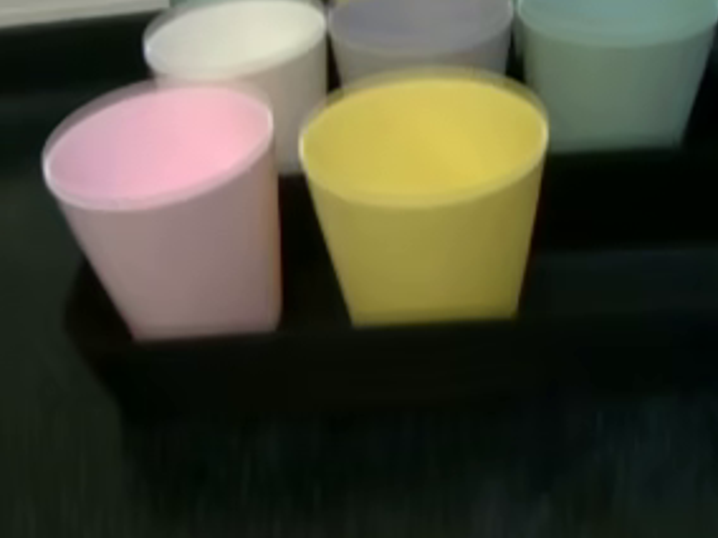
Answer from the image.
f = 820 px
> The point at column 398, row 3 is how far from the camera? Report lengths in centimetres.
I'd estimate 35.3 centimetres.
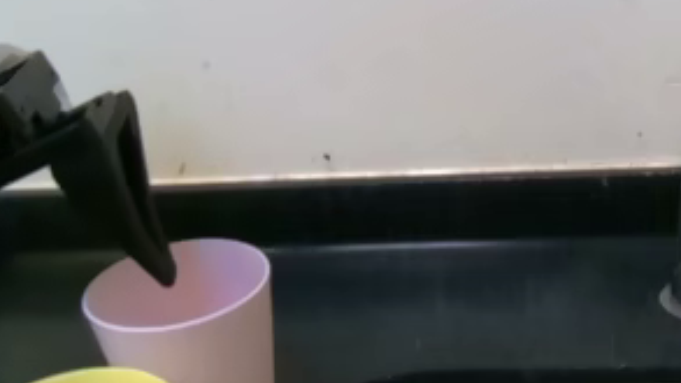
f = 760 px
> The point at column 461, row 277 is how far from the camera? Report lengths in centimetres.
I'd estimate 46.1 centimetres.
